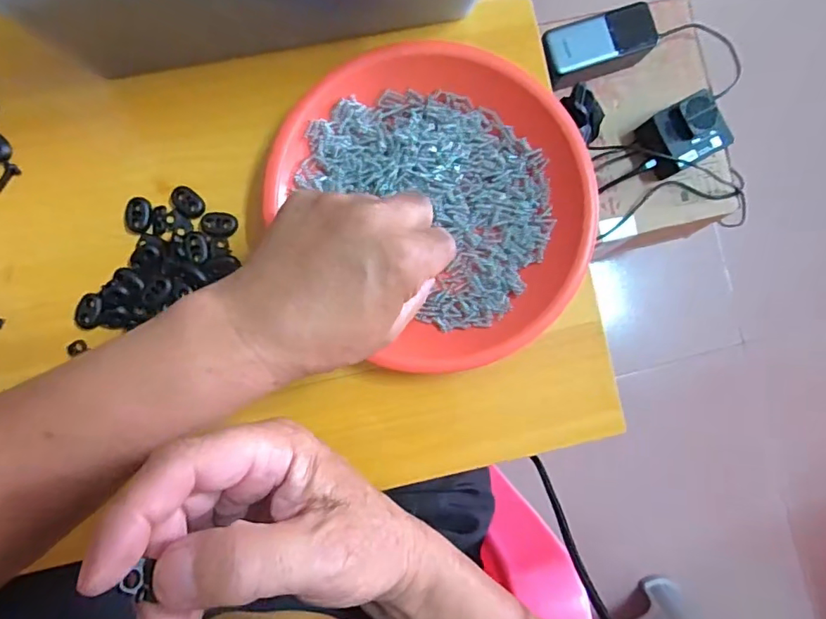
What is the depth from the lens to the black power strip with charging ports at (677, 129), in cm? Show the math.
Edge pixels: (646, 160), (725, 120)
Actual size across the line of sight ≈ 10.3 cm
Size in pixels = √((725 - 646)² + (160 - 120)²) = 89 px
Focal length ≈ 520 px
Depth = focal length × actual size / size in pixels = 520 × 10.3 / 89 = 60.2 cm
